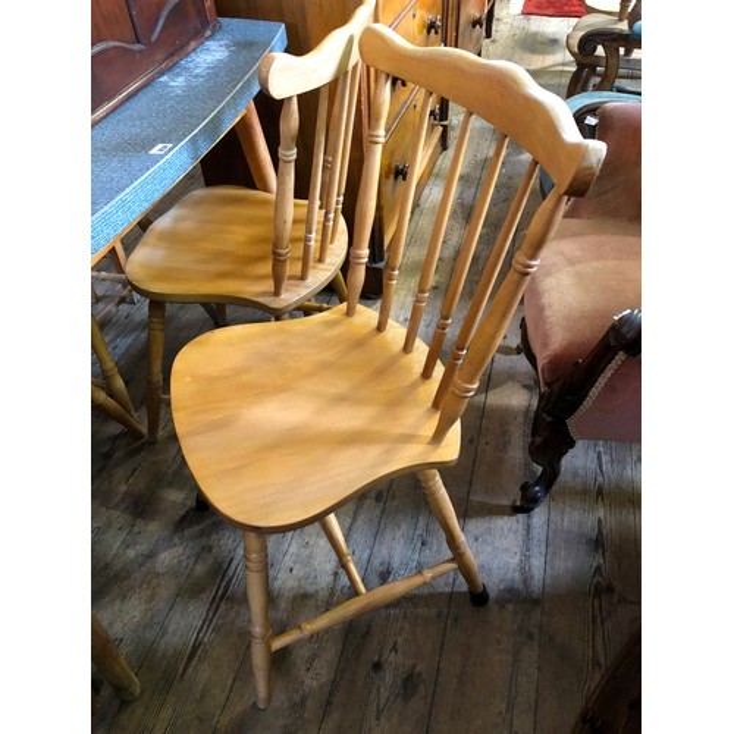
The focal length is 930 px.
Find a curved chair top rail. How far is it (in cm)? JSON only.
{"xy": [486, 97], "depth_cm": 109.5}
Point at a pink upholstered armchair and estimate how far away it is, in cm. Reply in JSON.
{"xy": [590, 310], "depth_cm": 144.0}
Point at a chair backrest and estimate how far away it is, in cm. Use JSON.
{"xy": [514, 140], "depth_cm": 107.0}
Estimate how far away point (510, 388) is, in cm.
189.1
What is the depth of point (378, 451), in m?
1.193
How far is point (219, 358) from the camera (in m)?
1.315
